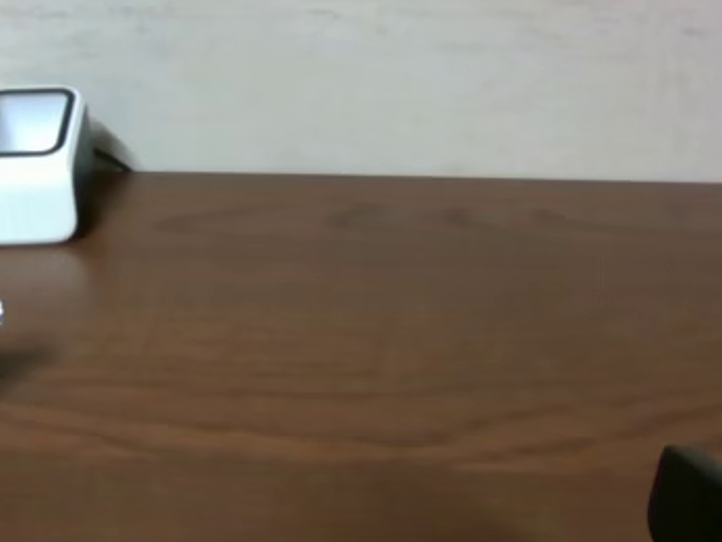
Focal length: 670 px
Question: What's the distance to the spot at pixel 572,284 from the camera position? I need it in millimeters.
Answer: 459 mm

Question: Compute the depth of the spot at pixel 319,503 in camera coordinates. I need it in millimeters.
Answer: 292 mm

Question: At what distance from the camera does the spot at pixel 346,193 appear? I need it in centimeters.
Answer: 57.3 cm

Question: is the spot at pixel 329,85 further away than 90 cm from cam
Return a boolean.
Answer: False

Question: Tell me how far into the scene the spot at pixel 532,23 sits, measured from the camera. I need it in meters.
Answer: 0.547 m

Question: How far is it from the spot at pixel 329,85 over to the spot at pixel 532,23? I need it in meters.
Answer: 0.168 m

